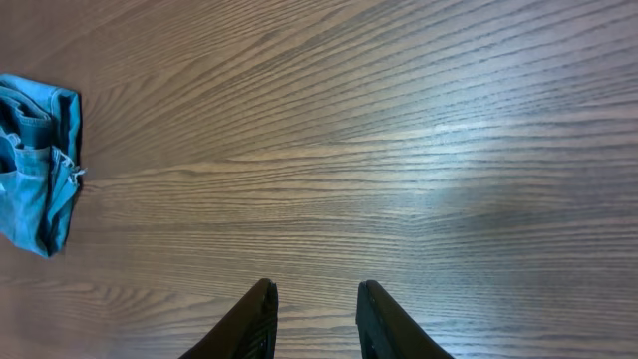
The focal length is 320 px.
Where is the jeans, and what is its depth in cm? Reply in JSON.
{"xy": [41, 116], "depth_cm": 47.9}
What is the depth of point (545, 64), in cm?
22.9
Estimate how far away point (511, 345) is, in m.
0.252
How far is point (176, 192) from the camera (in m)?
0.404
